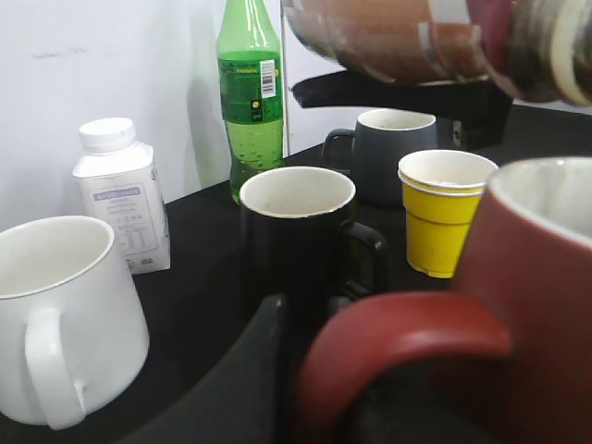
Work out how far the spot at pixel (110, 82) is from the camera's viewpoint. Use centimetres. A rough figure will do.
42 centimetres
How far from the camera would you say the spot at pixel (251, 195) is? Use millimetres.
324 millimetres
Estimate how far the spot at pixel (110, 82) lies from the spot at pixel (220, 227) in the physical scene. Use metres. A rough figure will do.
0.17 metres
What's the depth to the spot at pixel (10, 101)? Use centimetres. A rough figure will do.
37 centimetres
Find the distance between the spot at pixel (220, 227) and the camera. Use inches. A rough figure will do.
17 inches
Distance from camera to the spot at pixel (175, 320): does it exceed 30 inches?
no
